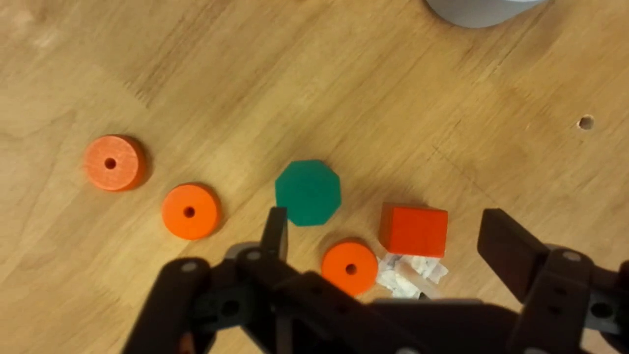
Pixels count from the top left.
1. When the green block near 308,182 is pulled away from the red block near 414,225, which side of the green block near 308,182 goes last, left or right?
right
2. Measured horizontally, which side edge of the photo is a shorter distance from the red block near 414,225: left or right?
right
